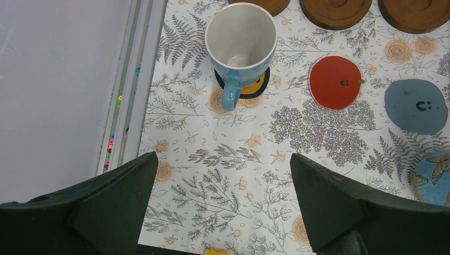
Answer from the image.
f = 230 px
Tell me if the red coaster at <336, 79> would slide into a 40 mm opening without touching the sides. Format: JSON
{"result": false}
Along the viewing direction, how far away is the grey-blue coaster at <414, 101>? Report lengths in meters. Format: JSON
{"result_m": 0.335}
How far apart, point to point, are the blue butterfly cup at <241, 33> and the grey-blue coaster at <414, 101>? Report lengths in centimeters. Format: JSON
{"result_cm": 27.5}
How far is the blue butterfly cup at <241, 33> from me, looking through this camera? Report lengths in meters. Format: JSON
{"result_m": 0.311}
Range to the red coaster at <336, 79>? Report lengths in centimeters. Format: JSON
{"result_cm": 34.7}
